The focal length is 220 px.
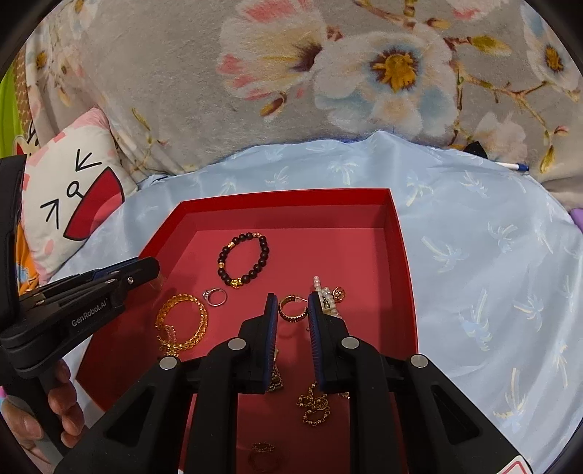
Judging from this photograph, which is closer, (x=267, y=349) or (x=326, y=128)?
(x=267, y=349)

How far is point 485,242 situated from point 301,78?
12.47 inches

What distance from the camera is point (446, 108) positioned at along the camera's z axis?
0.23 metres

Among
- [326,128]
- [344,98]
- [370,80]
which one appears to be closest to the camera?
[370,80]

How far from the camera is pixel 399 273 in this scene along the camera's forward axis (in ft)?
0.49

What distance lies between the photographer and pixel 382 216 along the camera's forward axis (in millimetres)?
213

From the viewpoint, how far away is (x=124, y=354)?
0.512ft

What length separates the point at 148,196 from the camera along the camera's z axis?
0.38 metres

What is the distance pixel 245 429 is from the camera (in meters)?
0.12

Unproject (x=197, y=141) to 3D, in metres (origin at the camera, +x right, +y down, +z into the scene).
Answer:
(-0.188, -0.205, 0.385)

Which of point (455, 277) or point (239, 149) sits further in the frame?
point (239, 149)

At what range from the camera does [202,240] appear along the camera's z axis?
0.27 m

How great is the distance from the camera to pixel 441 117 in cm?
25.2

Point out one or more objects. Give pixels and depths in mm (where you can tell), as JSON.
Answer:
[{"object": "shallow red tray", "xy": [397, 233], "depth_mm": 159}, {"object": "pearl bracelet", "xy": [328, 295]}, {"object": "black bead bracelet", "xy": [244, 261]}, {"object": "pen", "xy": [516, 167]}, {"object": "gold chain bracelet", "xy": [182, 321]}, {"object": "gold hoop earring", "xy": [292, 310]}]

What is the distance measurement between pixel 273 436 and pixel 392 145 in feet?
1.14

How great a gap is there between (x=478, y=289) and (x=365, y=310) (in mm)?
110

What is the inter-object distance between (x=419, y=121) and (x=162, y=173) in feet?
1.80

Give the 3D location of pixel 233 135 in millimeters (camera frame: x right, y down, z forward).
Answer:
(-108, -202, 369)
